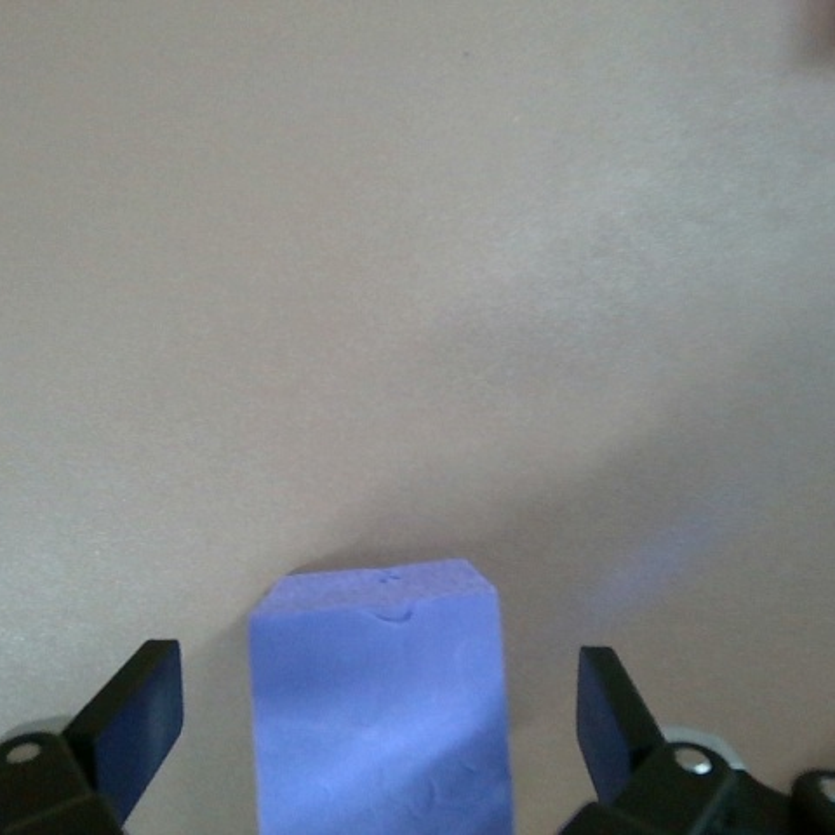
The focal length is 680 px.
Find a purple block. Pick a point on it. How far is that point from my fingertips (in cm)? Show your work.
Where the fingertips would meet: pixel (380, 679), depth ≈ 16.4 cm
Purple block: pixel (376, 661), depth ≈ 15.5 cm
Ahead = object depth - fingertip depth = 15.5 - 16.4 = -0.9 cm
Right of the fingertips ≈ 0.0 cm
Down from the fingertips ≈ -0.8 cm
Distance = √(ahead² + right² + down²) = √((-0.9)² + 0.0² + (-0.8)²) = 1.2 cm
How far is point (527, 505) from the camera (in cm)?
21.7
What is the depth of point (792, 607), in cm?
22.2
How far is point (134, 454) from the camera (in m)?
0.208
